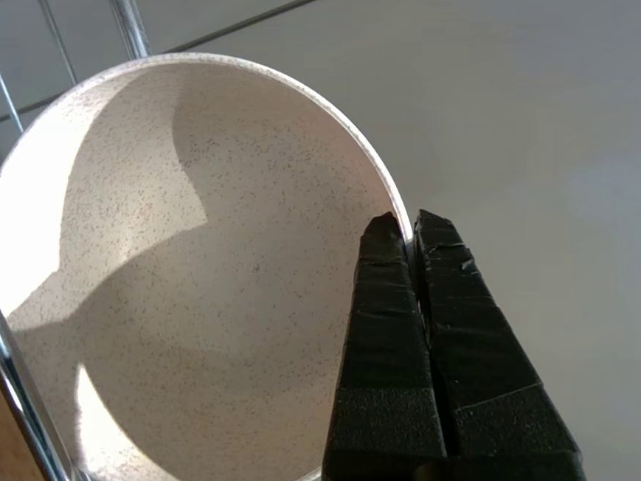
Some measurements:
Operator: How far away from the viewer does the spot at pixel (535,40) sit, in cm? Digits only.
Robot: 22.1
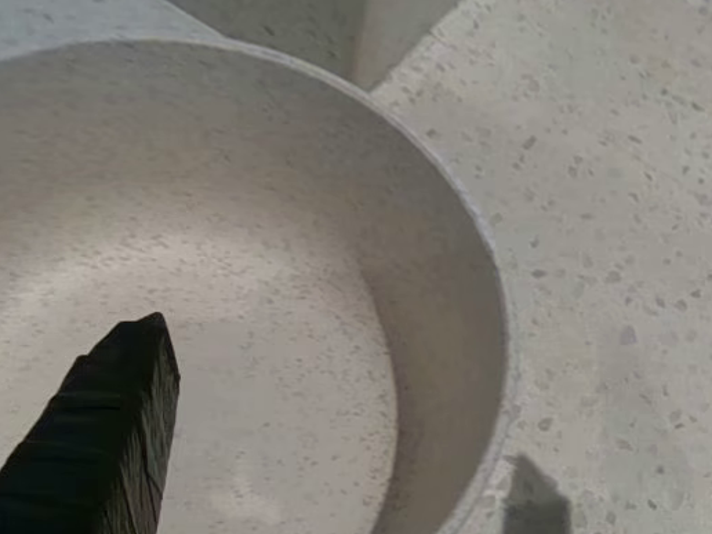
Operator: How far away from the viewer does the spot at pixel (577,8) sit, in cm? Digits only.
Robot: 30.8
